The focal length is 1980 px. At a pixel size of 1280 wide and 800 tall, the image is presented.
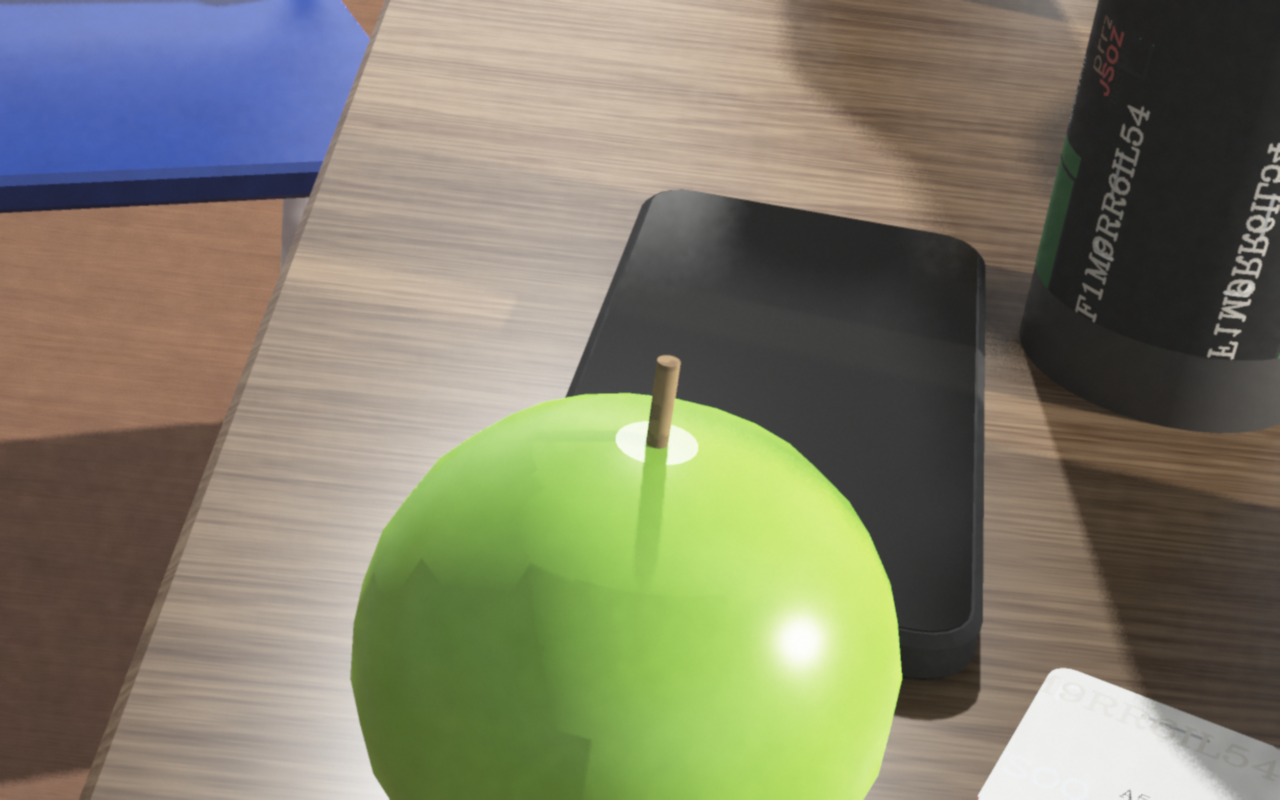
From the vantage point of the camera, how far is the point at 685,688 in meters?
0.199

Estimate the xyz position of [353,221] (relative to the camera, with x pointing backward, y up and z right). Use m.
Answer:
(-0.390, 0.035, -0.056)

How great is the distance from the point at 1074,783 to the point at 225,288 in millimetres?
2120

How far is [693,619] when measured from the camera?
20.0 cm

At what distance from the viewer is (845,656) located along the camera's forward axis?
0.684 feet

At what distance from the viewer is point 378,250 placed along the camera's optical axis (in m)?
0.380

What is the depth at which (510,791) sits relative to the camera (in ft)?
0.662

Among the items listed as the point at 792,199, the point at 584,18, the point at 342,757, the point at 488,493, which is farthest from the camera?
the point at 584,18

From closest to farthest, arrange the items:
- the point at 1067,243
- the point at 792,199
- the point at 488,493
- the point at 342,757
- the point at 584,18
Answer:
the point at 488,493, the point at 342,757, the point at 1067,243, the point at 792,199, the point at 584,18

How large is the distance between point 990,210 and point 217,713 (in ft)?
0.771

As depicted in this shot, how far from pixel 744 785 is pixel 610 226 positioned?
0.214 metres

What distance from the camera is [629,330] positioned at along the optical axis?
1.134 ft

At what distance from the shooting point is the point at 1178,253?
13.43 inches

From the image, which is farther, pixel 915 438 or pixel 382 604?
pixel 915 438

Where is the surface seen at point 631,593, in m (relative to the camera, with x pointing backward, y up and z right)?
(-0.200, -0.020, -0.001)

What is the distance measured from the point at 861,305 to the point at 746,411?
50 mm

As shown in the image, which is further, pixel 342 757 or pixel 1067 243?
pixel 1067 243

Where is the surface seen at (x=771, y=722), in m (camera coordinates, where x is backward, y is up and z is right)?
(-0.202, -0.033, 0.013)

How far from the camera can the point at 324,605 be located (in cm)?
28.0

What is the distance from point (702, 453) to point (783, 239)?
177 millimetres

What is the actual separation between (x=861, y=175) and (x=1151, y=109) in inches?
4.46

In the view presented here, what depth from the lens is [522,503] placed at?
0.683 feet
